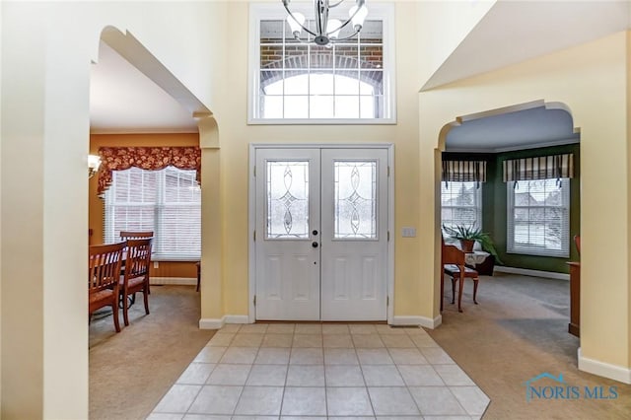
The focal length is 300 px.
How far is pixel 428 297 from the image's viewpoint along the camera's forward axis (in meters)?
3.27

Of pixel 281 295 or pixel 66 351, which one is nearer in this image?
pixel 66 351

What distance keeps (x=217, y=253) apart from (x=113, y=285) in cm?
109

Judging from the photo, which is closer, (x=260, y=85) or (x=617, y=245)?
(x=617, y=245)

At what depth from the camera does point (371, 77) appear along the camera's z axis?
347cm

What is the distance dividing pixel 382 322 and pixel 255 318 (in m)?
1.42

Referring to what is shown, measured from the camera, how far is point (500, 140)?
18.0 ft

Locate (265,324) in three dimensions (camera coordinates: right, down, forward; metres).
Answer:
(-0.55, 1.27, 3.32)

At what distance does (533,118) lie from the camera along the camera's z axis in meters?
4.24

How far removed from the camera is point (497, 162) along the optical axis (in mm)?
6152

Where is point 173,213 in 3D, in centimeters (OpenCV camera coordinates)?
(-240, 6, 503)

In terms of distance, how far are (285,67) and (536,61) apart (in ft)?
8.09

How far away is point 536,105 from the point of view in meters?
2.70

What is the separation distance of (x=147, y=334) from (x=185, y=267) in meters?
2.06

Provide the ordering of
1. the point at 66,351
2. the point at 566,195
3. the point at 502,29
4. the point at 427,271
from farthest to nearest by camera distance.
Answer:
the point at 566,195, the point at 427,271, the point at 502,29, the point at 66,351

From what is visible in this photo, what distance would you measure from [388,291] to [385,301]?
0.39ft

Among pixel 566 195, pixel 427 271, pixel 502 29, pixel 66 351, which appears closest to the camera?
pixel 66 351

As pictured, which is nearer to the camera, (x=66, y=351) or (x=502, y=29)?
(x=66, y=351)

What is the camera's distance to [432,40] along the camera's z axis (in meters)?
2.96

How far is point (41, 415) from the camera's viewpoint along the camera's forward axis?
1160mm

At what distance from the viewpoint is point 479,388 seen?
2162 millimetres

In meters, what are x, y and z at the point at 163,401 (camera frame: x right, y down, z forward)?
(-1.03, 1.29, 2.02)

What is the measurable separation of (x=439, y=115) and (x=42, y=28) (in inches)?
123
